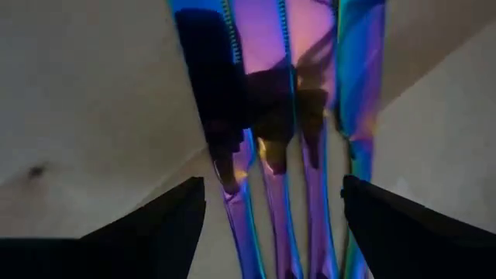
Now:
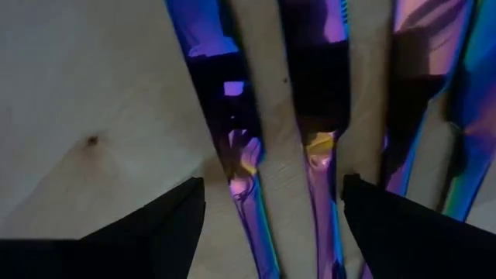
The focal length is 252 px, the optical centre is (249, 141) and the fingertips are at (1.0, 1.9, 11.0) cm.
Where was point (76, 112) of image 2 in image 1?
[21, 144]
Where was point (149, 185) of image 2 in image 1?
[97, 210]
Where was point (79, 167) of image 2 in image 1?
[21, 197]
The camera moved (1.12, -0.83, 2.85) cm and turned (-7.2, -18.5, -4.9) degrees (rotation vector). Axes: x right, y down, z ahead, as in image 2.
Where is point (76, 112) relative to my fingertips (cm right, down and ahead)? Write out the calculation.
Match in image 1: (21, 144)
Lens distortion: small
Without the rotation = (21, 144) rotated by (7.2, 18.5, 4.9) degrees = (139, 102)
Disparity in x = 139 − 76 = 63 px
Pixels from centre = 139 − 249 = -110 px
Depth = (focal length × move right − pixels from centre × move ahead) / disparity = (252 × 1.12 − (-110) × 2.85) / 63 = (282.24 − (-313.5)) / 63 = 595.74 / 63 = 9.5 cm
Right of the camera = (x − centre x) × depth / focal length = (76 − 249) × 9.5 / 252 = -6.5 cm
Down from the camera = (y − centre y) × depth / focal length = (112 − 141) × 9.5 / 252 = -1.1 cm
Offset = (right, down, depth) − fingertips = (-6.5, -1.1, 9.5) − (1.0, 1.9, 11.0) = (-7.5, -3.0, -1.5) cm
Is that point where the fingertips would close? no
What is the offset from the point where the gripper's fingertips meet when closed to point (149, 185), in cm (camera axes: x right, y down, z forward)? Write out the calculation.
Match in image 1: (97, 210)
Lens distortion: small
Without the rotation = (97, 210) rotated by (7.2, 18.5, 4.9) degrees = (192, 162)
Disparity in x = 192 − 149 = 43 px
Pixels from centre = 192 − 249 = -57 px
Depth = (focal length × move right − pixels from centre × move ahead) / disparity = (252 × 1.12 − (-57) × 2.85) / 43 = (282.24 − (-162.45)) / 43 = 444.69 / 43 = 10.3 cm
Right of the camera = (x − centre x) × depth / focal length = (149 − 249) × 10.3 / 252 = -4.1 cm
Down from the camera = (y − centre y) × depth / focal length = (185 − 141) × 10.3 / 252 = 1.8 cm
Offset = (right, down, depth) − fingertips = (-4.1, 1.8, 10.3) − (1.0, 1.9, 11.0) = (-5.1, -0.1, -0.7) cm
Is that point where the fingertips would close? no
